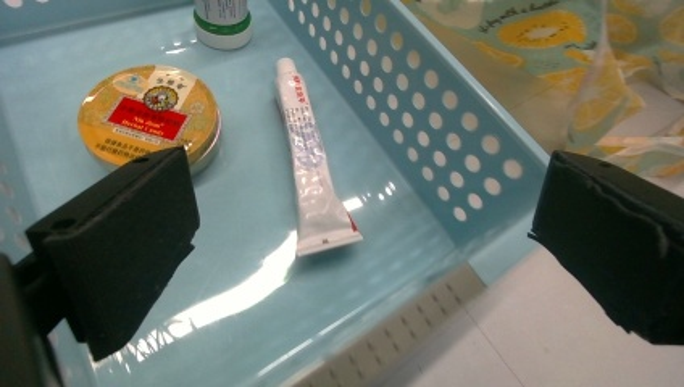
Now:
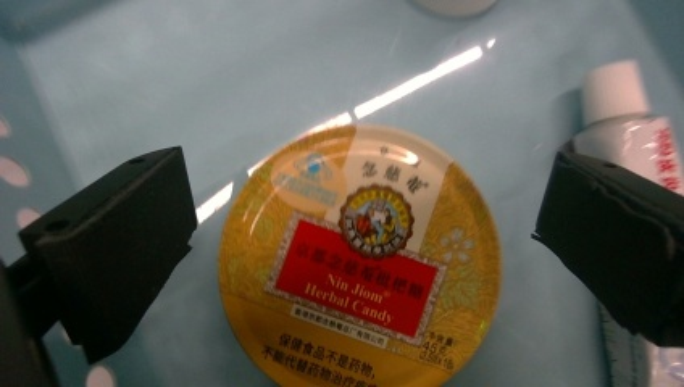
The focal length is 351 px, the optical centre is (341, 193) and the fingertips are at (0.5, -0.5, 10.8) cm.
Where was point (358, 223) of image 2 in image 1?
[152, 99]
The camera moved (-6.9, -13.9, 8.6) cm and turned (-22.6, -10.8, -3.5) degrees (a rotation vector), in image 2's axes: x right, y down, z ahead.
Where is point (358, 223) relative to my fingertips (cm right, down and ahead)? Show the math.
Match in image 1: (152, 99)
Lens distortion: small
With the camera's turn undone = (152, 99) rotated by (22.6, 10.8, 3.5) degrees = (212, -72)
Shift in y = -72 − 223 = -295 px
Pixels from centre = -72 − 193 = -265 px
Depth = (focal length × move down − pixels from centre × move ahead) / shift = (351 × (-13.9) − (-265) × 8.6) / (-295) = (-4878.9 − (-2279)) / (-295) = -2599.9 / (-295) = 8.8 cm
Right of the camera = (x − centre x) × depth / focal length = (358 − 341) × 8.8 / 351 = 0.4 cm
Down from the camera = (y − centre y) × depth / focal length = (223 − 193) × 8.8 / 351 = 0.8 cm
Offset = (right, down, depth) − fingertips = (0.4, 0.8, 8.8) − (0.5, -0.5, 10.8) = (-0.1, 1.3, -2.0) cm
Is that point where the fingertips would close? yes
